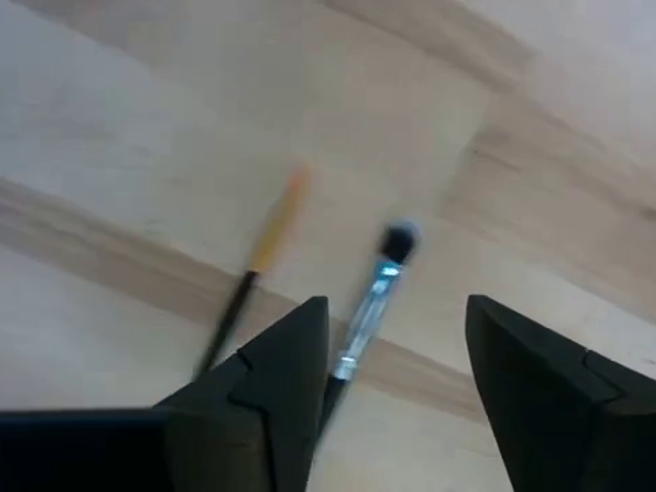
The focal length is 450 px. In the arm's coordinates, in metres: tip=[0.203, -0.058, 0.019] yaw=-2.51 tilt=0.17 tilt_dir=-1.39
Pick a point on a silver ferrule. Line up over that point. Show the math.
Silver ferrule: at (379, 295)
Where the gripper would land: (390, 278)
Gap right in the picture ≈ -0.004 m
Gap up in the picture ≈ -0.006 m
Picture right, in the arm's axes = (cos(yaw), sin(yaw)) = (cos(-2.51), sin(-2.51)) = (-0.807, -0.590)
Picture up, in the arm's axes = (-sin(yaw), cos(yaw)) = (0.590, -0.807)
Move = gap right * picture right + gap up * picture up = -0.004 * (-0.807, -0.590) + (-0.006) * (0.590, -0.807) = (0.000, 0.007) m
Target = tip + move = (0.203, -0.058) + (0.000, 0.007) = (0.203, -0.051) m
Length of the move = sqrt(0.000^2 + 0.007^2) = 0.007 m
Already lined up (within 0.02 m)? 0.007 < 0.02, so yes
